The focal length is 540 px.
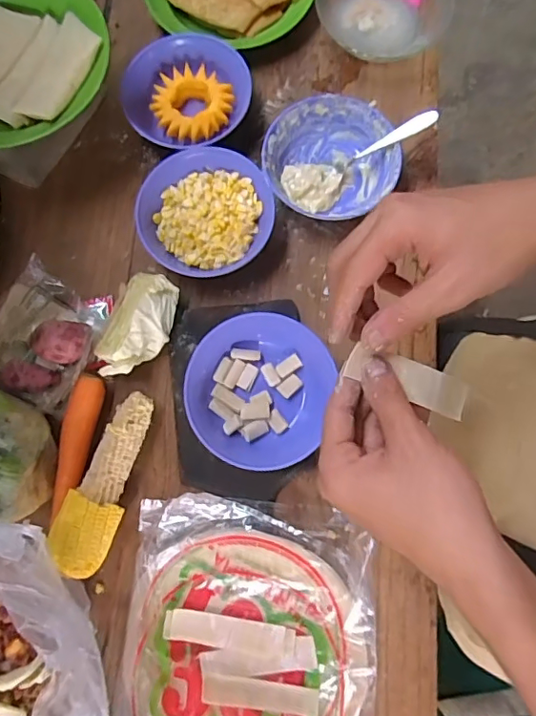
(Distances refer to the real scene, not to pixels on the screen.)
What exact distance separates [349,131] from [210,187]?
18.2 centimetres

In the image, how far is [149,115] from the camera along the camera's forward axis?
0.626 metres

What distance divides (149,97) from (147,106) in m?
0.018

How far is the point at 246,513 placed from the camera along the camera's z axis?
545mm

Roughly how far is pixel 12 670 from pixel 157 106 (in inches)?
24.52

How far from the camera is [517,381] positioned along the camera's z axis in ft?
1.412

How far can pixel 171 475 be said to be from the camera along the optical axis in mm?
570

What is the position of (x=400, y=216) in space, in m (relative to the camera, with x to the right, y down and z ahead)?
(0.069, -0.076, 0.286)

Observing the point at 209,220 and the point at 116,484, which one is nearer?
the point at 116,484

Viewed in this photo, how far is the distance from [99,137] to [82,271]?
0.196 m

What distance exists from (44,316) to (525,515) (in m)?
0.492

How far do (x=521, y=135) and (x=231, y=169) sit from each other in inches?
55.24

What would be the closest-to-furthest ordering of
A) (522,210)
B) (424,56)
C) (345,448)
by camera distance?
(522,210), (345,448), (424,56)

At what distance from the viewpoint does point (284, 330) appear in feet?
1.810

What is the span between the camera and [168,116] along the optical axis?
0.623m

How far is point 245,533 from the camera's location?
21.42 inches

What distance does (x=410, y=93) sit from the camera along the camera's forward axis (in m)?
0.662

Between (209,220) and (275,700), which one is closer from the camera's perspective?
(275,700)

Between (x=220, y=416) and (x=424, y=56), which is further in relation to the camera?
(x=424, y=56)

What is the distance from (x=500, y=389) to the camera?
0.447m

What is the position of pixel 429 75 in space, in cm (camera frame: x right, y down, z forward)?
(19.9, -35.0, 65.3)

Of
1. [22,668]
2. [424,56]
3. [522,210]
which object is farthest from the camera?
[424,56]

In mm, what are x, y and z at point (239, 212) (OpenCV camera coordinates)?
(-33, -166, 595)
